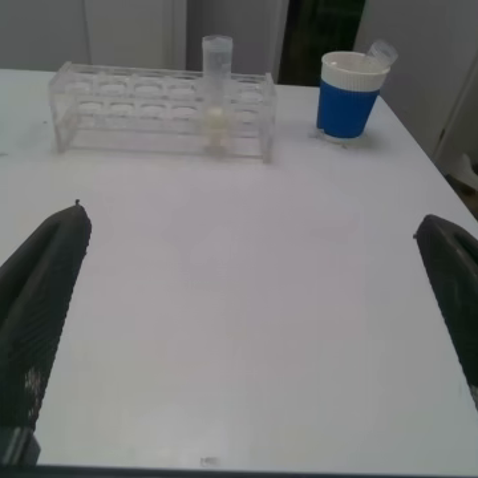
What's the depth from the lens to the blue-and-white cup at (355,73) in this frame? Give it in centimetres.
47.2

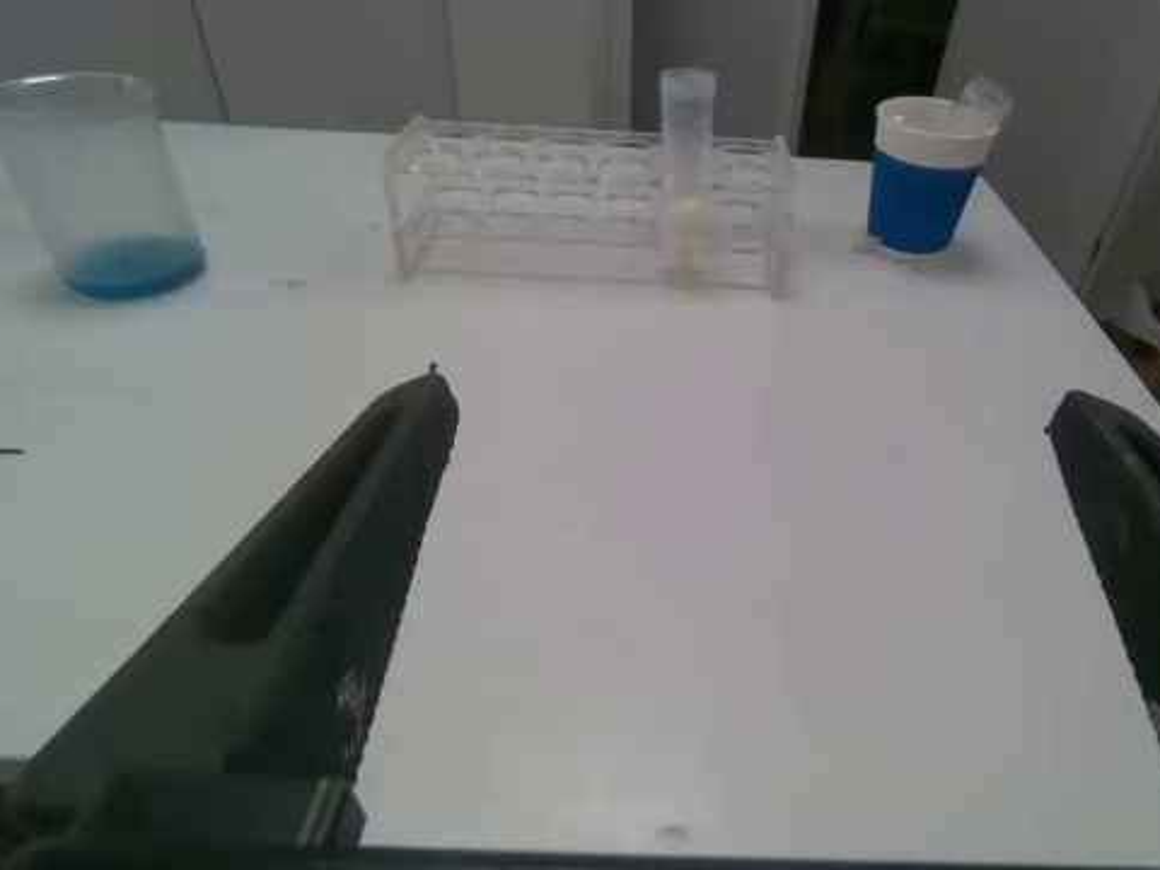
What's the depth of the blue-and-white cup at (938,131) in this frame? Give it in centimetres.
51.8

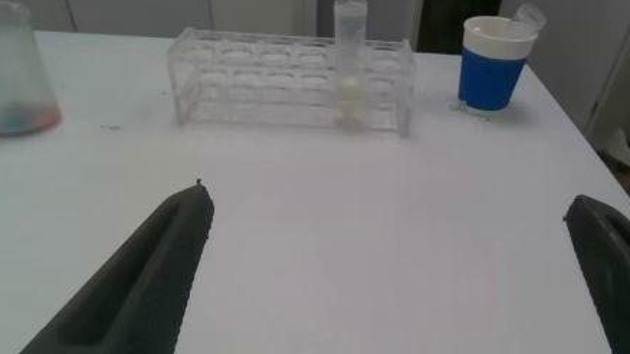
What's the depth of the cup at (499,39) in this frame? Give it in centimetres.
47.4

